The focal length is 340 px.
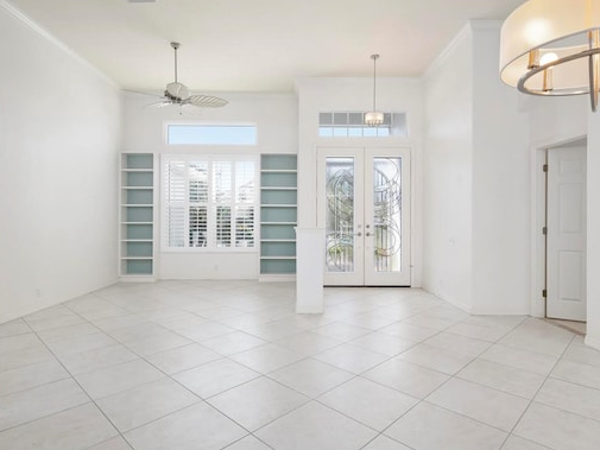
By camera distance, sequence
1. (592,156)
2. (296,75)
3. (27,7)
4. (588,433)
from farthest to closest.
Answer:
(296,75)
(27,7)
(592,156)
(588,433)

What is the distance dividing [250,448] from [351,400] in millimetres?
784

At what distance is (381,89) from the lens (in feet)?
19.8

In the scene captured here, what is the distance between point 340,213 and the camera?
20.2ft

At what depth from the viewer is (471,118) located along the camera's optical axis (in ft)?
14.3

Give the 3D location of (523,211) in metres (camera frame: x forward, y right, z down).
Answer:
(4.34, 2.83, -0.17)

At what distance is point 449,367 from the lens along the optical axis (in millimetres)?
2887

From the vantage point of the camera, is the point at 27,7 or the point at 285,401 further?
the point at 27,7

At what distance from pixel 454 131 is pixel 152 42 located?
4483 millimetres

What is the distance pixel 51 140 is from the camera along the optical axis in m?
4.77

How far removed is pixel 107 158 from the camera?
6179mm

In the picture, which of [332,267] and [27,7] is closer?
[27,7]

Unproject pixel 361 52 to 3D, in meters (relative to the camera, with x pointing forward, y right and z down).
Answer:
(5.02, 0.92, -2.58)

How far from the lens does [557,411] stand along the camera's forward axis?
2234mm

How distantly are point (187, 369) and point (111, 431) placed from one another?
842 millimetres

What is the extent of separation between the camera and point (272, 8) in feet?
12.9

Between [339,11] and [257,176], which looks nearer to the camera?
[339,11]

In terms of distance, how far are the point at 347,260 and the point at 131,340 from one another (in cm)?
374

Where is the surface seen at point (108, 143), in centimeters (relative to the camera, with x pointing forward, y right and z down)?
(620, -353, -152)

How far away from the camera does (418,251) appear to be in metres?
6.02

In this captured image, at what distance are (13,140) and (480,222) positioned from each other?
590 centimetres

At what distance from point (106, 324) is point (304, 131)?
422 centimetres

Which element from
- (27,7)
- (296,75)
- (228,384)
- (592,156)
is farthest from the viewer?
(296,75)
